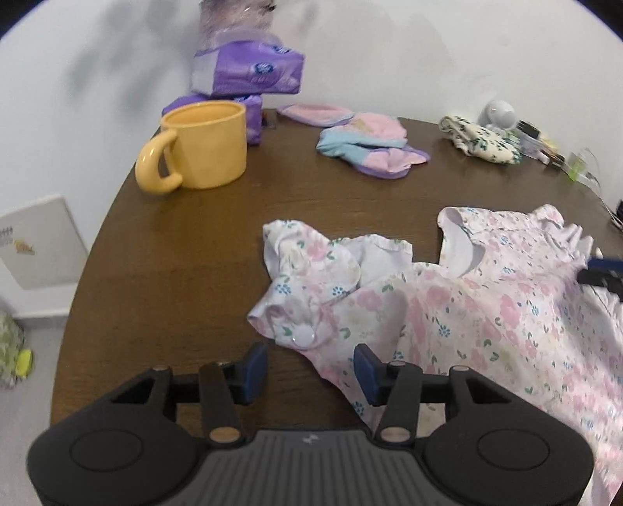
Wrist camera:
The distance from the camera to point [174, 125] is 23.3 cm.
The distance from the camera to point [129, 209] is 26.0 cm.
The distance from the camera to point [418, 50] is 46.7 cm.
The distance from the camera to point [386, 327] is 16.1 cm.
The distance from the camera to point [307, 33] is 42.1 cm.
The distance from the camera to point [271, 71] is 30.3 cm.
